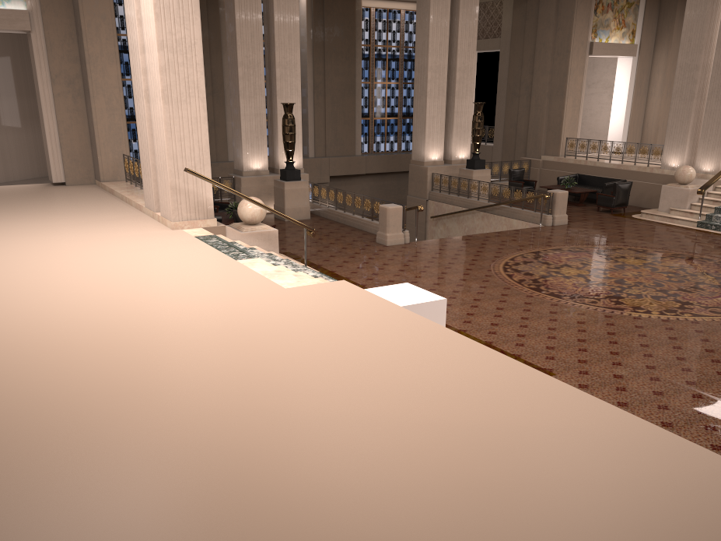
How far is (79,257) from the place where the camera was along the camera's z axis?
9.26 meters

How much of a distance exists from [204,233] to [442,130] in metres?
12.1

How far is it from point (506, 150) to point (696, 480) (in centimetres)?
2220

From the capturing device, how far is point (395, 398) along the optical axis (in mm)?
4949

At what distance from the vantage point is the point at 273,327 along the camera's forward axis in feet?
21.3

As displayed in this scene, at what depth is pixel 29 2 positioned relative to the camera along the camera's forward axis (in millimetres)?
15245

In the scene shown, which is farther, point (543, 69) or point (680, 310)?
point (543, 69)

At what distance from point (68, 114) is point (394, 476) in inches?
576

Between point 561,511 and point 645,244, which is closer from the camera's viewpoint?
point 561,511

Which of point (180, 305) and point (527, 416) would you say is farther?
point (180, 305)

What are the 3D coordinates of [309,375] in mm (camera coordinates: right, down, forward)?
(-405, 828, 5355)

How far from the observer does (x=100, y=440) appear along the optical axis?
429 centimetres

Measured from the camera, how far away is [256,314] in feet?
22.6

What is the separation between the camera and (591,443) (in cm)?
430

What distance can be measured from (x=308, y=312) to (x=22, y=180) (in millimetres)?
18564

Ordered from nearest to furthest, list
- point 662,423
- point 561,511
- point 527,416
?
point 561,511 → point 527,416 → point 662,423

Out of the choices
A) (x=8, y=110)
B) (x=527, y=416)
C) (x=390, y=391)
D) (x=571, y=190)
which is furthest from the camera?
(x=8, y=110)

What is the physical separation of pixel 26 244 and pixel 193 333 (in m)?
5.08

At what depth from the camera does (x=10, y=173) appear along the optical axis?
22201 mm

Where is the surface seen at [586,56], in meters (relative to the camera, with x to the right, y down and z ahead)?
(7.48, -7.01, 23.60)

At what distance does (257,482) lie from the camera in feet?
12.5

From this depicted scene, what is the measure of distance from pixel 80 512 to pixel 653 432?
3.56m

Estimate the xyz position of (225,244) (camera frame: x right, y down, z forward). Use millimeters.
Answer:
(-1966, -377, 10124)
